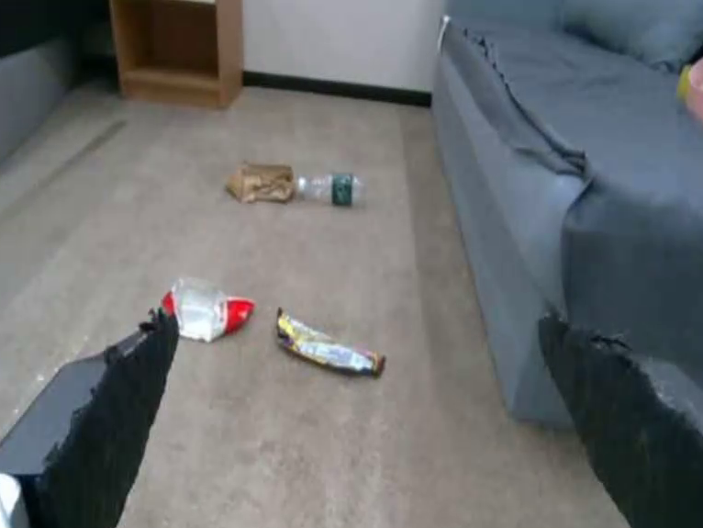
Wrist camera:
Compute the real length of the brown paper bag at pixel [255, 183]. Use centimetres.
17.8 cm.
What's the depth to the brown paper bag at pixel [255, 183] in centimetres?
117.5 cm.
